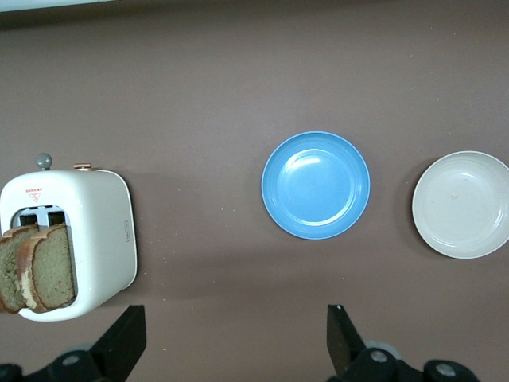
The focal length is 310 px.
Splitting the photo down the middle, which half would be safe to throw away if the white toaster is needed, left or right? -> right
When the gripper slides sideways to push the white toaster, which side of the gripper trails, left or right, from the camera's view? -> right
